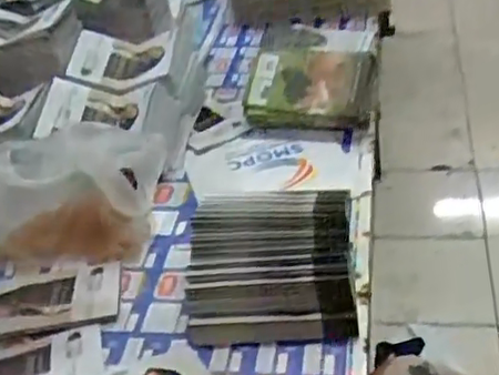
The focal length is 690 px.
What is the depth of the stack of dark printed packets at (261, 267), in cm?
79.8
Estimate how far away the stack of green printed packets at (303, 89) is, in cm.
103.7
